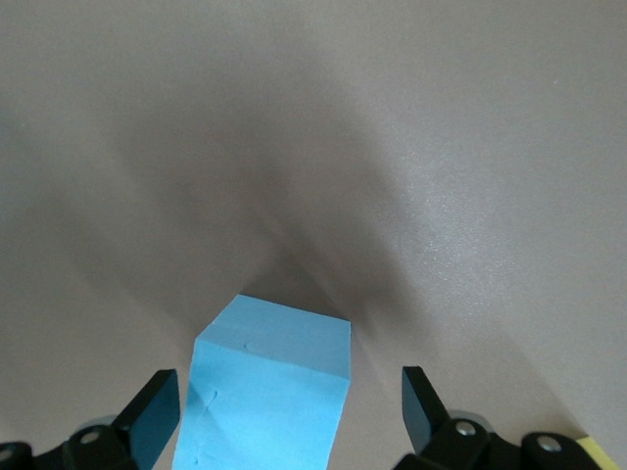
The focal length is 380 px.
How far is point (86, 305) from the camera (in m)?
0.197
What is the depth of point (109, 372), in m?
0.202
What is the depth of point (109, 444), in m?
0.100
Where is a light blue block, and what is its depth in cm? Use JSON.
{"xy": [270, 369], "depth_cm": 13.0}
